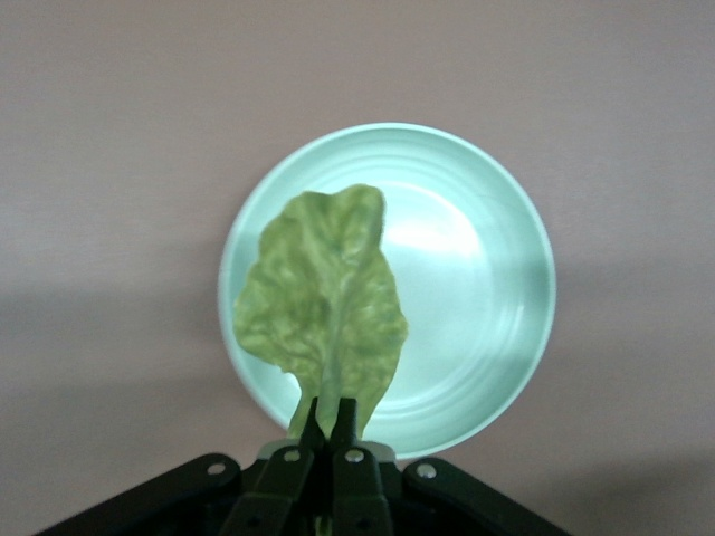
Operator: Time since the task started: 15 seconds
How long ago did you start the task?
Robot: 15 seconds ago
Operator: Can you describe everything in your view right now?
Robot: I see a green leaf that looks like lettuce, with its base between the black jaws of my gripper. Behind it is a round, pale mint-coloured plate with light reflecting off it. Nothing else is on the plain surface around it.
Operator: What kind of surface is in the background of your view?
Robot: It is a plain, smooth-looking, greyish-beige surface.
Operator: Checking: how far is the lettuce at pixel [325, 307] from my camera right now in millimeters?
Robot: 157 millimetres
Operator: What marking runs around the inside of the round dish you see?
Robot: Faint concentric rings
